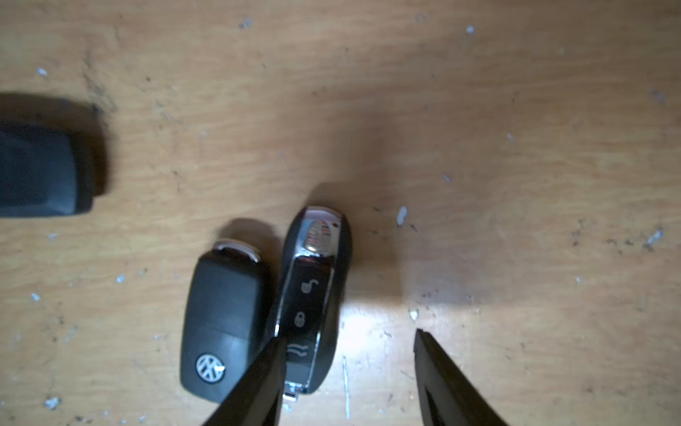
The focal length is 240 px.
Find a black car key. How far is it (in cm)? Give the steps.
Pixel: (230, 291)
Endpoints: (211, 400), (241, 241)
Span in the image = sqrt((241 - 211)^2 + (400 - 241)^2) = 162 px
Actual span: about 6.6 cm
Distance from the camera = focal length * actual span / span in the image = 240 * 6.6 / 162 = 9.8 cm
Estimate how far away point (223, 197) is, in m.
0.11
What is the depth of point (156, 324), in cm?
11.9
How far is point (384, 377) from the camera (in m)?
0.12
